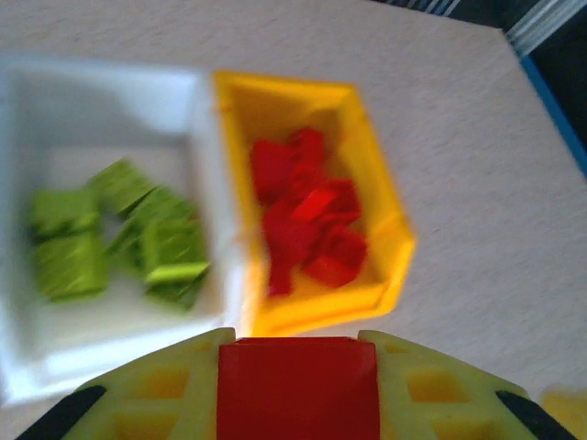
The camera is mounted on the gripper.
Is the spot at x=393, y=167 nearer to the point the photo was taken from than the spot at x=311, y=120? Answer yes or no. No.
What's the depth of the spot at x=64, y=183 in this frame? 252 mm.
Say the depth of the spot at x=109, y=94. 229 mm.
Which lies at a shorter distance from the camera: the spot at x=504, y=343 or the spot at x=381, y=81? The spot at x=504, y=343.
What's the length of the vector from the spot at x=64, y=183 to the spot at x=393, y=167? 299 mm.
Camera-to-spot at x=584, y=220 range? 467 mm.
In the actual world, the spot at x=584, y=220 is how far from the spot at x=504, y=343? 254 mm.
